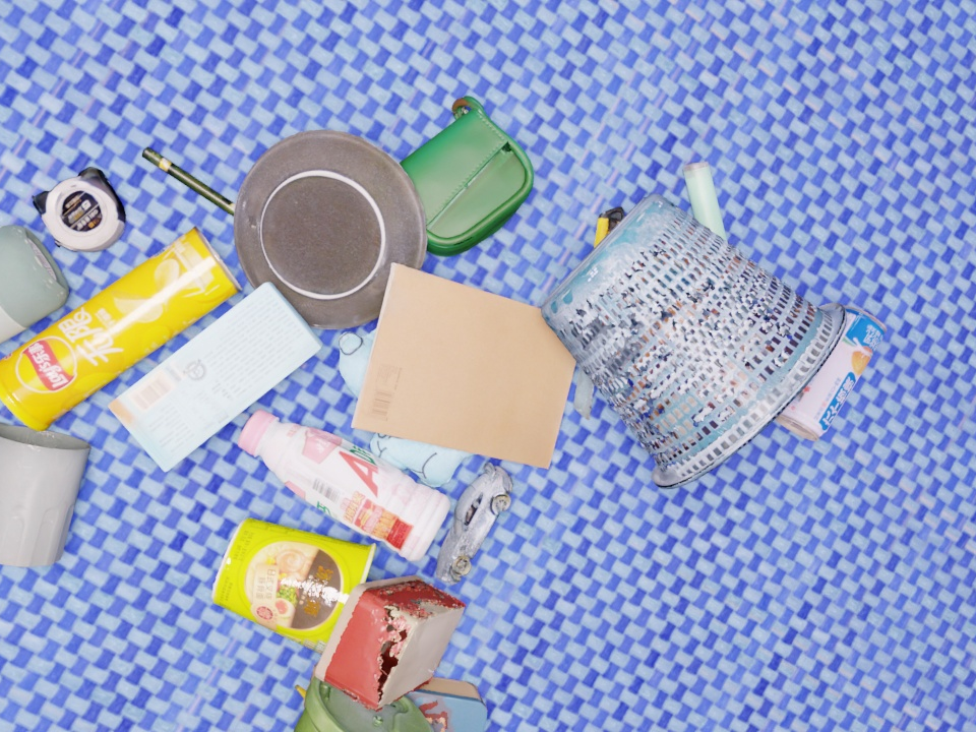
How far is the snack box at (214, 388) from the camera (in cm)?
80.8
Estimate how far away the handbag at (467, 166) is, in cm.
86.8
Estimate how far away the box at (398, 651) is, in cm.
81.4
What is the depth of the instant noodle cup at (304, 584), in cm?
83.6
